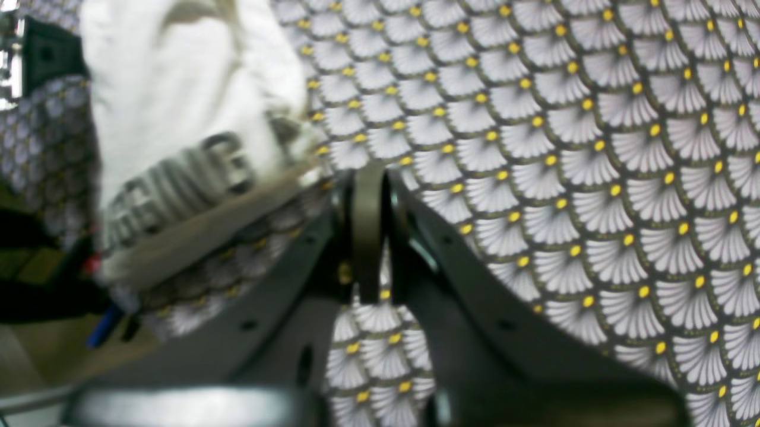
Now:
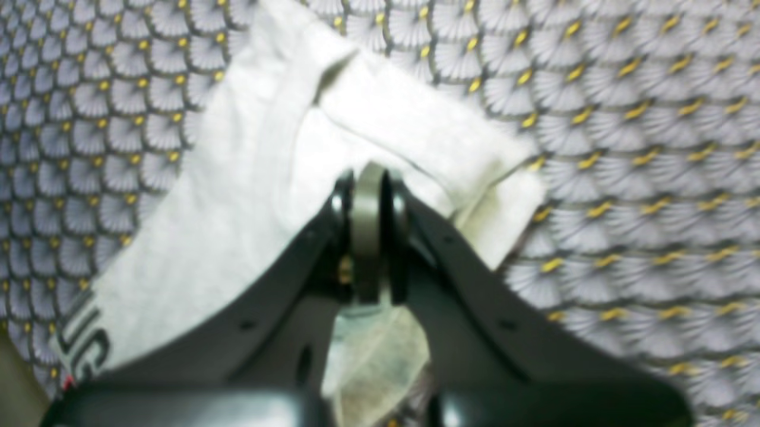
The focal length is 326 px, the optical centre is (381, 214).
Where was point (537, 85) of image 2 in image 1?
out of view
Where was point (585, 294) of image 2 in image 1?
[449, 53]
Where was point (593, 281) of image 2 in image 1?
[454, 44]
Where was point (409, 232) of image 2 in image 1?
on the gripper
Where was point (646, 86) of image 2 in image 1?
out of view
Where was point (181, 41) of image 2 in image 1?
out of view
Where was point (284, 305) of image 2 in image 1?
on the gripper
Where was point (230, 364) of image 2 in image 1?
on the gripper
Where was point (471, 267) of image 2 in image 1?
on the gripper
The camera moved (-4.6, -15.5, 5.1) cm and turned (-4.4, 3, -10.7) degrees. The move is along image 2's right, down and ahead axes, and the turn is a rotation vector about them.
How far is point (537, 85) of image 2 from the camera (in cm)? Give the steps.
Match in image 1: out of view, so can't triangulate
Depth by eye ≈ 17.9 cm
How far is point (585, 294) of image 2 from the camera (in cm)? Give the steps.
Match in image 1: (449, 53)
Lens distortion: small
With the camera's turn undone = (449, 53) rotated by (4.4, -3, 10.7) degrees = (466, 37)
Disparity in y = 37 - 294 = -257 px
Pixels from centre = 37 - 214 = -177 px
Depth = (focal length * move down - pixels from centre * move ahead) / disparity = (326 * (-15.5) - (-177) * 5.1) / (-257) = (-5053 - (-902.7)) / (-257) = -4150.3 / (-257) = 16.1 cm
